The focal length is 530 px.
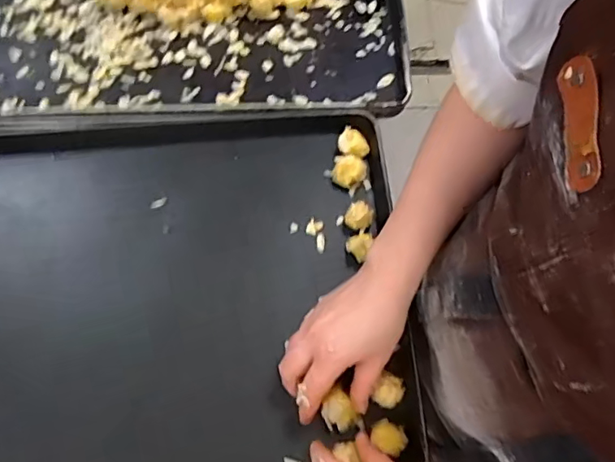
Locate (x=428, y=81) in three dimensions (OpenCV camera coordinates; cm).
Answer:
(38.0, -46.8, 165.5)

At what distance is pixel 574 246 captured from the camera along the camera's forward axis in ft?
0.813

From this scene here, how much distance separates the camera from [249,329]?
58.2cm

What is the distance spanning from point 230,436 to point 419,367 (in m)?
0.198

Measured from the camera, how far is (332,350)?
43.3 centimetres

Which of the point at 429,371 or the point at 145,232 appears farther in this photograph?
the point at 145,232

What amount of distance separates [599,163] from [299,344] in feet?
1.001

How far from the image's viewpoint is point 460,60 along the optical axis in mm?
387

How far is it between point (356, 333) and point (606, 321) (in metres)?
0.225

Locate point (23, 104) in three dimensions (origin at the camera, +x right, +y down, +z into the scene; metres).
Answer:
(-0.328, -0.147, 0.641)

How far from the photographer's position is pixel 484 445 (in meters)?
0.454

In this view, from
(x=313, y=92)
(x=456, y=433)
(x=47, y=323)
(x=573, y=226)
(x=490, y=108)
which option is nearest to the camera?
(x=573, y=226)

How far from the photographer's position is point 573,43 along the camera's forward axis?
0.260 metres

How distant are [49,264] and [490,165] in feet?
1.524

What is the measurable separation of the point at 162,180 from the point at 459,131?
0.349 meters

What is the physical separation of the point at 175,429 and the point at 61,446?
0.342ft

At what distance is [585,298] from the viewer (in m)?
0.245

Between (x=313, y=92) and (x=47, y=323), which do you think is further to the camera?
(x=313, y=92)

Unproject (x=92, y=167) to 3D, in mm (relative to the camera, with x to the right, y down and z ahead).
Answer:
(-245, -72, 625)

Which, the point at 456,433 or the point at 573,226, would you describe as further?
the point at 456,433

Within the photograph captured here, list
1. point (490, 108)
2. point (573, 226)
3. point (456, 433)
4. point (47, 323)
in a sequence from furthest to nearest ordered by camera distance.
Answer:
point (47, 323) > point (456, 433) > point (490, 108) > point (573, 226)

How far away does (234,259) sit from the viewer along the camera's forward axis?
611 mm

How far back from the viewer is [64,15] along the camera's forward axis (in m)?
0.713
